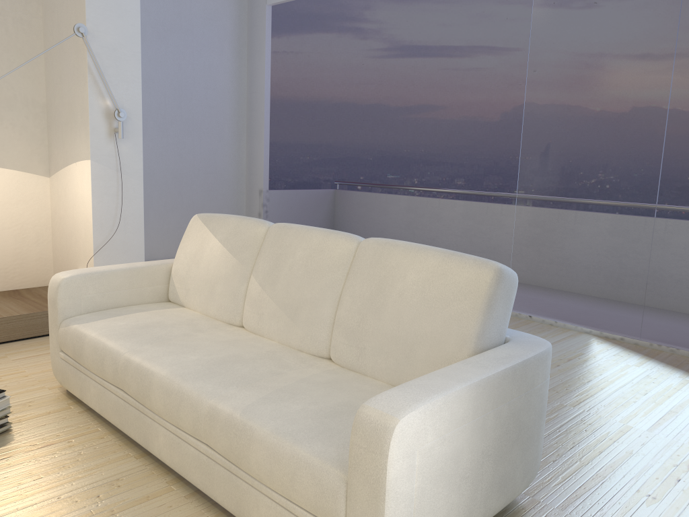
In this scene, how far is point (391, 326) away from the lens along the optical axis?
2.09 meters

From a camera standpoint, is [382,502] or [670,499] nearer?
[382,502]

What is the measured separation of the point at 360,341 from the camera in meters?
2.18

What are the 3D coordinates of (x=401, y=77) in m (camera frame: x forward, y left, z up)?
(9.62, -0.92, 2.91)

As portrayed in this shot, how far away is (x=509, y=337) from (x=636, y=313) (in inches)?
95.2

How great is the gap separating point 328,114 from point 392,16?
1.84 metres

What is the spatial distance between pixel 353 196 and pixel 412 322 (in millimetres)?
5318

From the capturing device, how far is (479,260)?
1981 mm

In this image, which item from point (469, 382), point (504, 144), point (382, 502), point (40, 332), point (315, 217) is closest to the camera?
point (382, 502)

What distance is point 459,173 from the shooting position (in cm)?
979

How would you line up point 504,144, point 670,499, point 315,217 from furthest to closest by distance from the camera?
point 504,144 → point 315,217 → point 670,499

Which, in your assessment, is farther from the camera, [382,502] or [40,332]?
[40,332]

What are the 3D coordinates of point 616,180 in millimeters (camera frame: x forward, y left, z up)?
(4019, -1833, 528)

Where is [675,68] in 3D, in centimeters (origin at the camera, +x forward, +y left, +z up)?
(371, -206, 118)

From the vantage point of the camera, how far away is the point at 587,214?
13.7ft

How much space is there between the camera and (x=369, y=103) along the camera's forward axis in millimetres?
9730

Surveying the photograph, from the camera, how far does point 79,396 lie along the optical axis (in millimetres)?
2698

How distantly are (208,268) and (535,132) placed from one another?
2.73 m

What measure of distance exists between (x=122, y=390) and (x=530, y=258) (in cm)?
317

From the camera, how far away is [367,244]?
2312 mm

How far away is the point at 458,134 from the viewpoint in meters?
9.69

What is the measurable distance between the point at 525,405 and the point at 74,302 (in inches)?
83.0

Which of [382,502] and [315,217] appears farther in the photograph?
[315,217]
